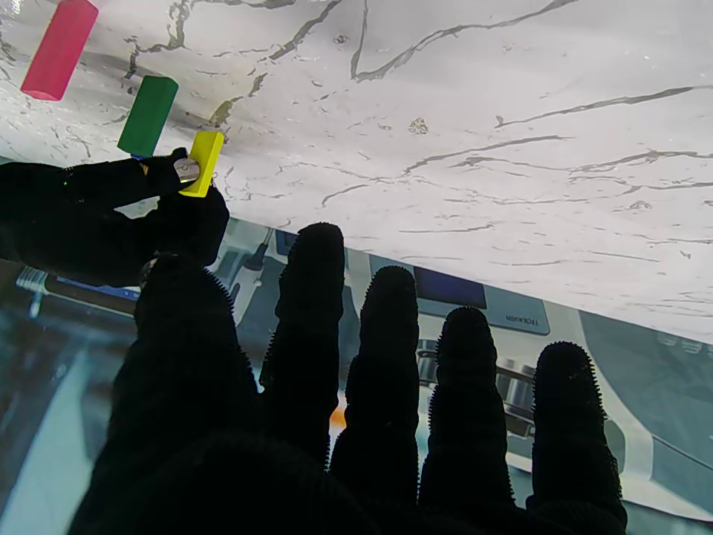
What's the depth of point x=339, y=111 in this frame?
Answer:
about 0.201 meters
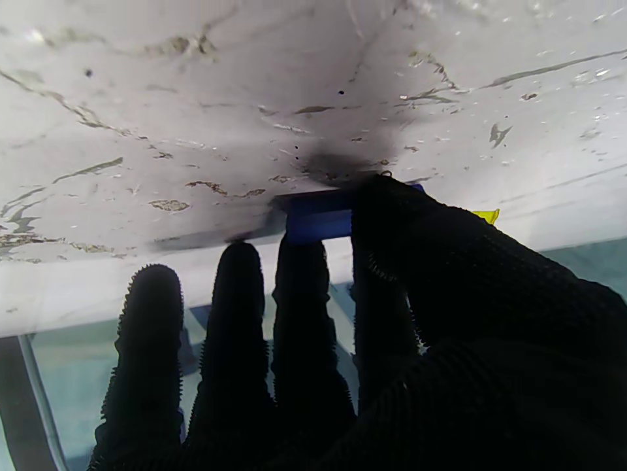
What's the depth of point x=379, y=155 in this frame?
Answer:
about 0.087 meters
